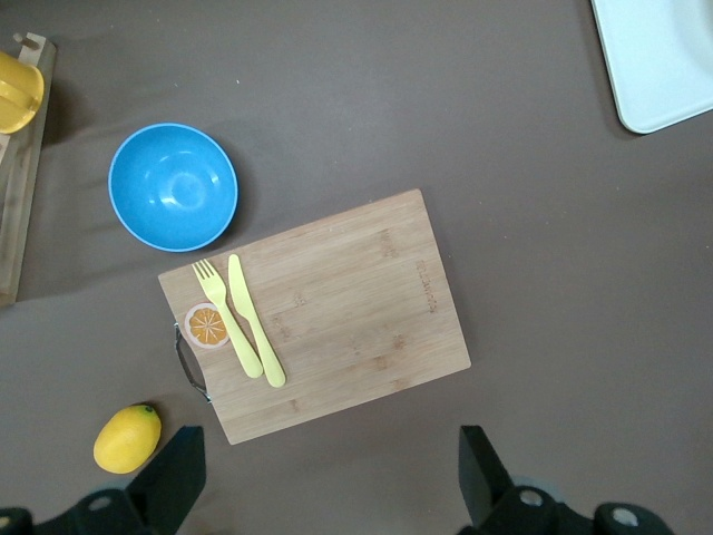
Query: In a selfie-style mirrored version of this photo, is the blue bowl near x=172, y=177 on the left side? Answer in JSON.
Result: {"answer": "no"}
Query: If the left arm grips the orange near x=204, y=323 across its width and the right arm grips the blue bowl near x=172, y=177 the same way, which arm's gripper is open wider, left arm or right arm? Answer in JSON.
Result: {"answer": "right arm"}
